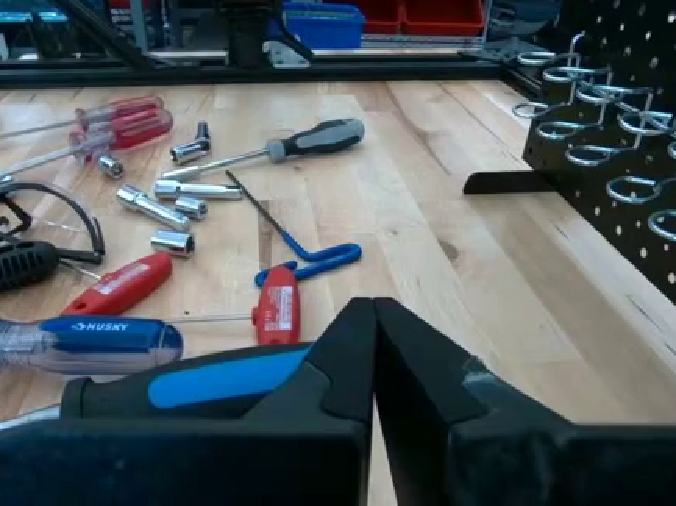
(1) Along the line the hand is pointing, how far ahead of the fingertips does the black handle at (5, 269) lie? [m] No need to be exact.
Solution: 0.18 m from the fingertips.
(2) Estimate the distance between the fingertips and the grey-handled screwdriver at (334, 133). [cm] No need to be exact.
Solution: I estimate 40 cm.
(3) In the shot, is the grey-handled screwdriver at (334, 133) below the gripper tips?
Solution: No.
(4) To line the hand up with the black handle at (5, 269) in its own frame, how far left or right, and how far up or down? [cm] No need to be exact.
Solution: In the gripper frame, pointing the fingers straight at the black handle at (5, 269) calls for a shift of 21 cm to the left and 8 cm down.
